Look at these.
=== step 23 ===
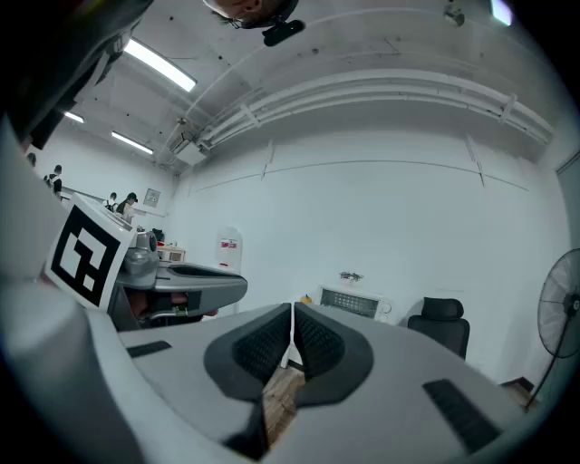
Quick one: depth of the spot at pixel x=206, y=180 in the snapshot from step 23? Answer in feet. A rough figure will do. 9 feet
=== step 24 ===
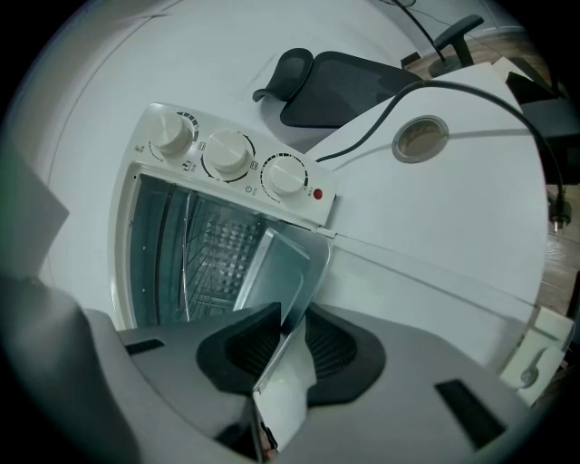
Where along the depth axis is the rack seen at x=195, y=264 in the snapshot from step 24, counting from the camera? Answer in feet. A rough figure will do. 1 foot
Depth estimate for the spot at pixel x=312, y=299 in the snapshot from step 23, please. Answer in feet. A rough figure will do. 4 feet
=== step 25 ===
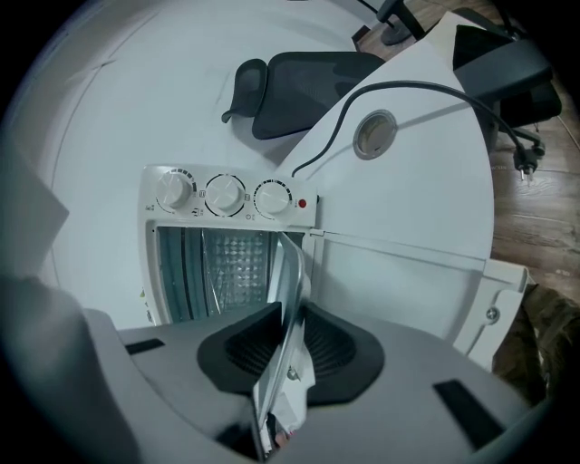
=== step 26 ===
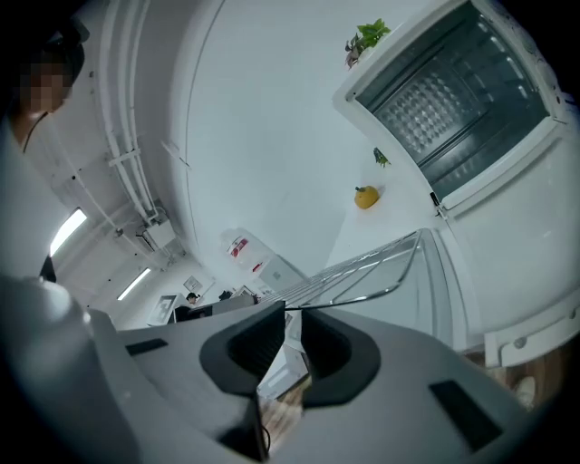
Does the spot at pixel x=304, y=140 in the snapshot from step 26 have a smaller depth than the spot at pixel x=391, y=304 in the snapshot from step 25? No
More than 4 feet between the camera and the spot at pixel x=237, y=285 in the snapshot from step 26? Yes
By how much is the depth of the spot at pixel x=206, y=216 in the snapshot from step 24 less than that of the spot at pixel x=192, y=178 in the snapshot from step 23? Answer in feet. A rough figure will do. 9 feet
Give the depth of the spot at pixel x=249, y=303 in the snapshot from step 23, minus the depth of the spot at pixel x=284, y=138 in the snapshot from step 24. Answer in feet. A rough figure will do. 3 feet
